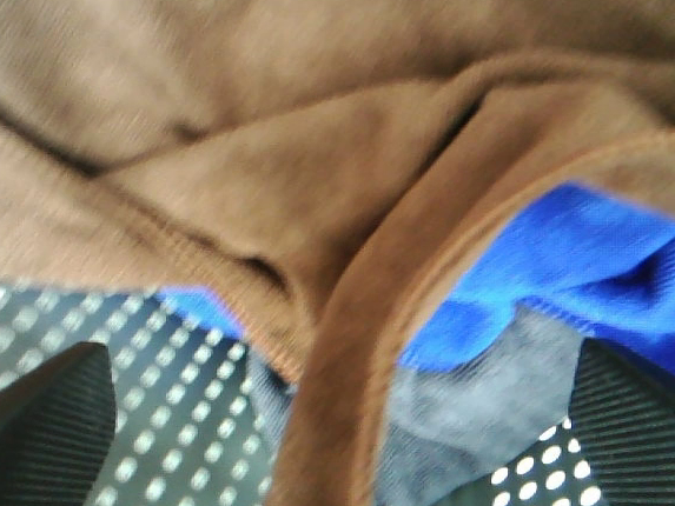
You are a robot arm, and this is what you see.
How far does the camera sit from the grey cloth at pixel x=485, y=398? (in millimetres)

196 millimetres

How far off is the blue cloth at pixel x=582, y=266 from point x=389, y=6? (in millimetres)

85 millimetres

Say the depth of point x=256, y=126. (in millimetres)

168 millimetres

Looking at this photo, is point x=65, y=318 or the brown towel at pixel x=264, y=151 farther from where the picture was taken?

point x=65, y=318

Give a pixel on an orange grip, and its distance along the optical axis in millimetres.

I can't tell, because I don't see any orange grip.

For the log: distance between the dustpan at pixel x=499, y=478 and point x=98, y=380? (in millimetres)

I can't tell, because I don't see any dustpan.

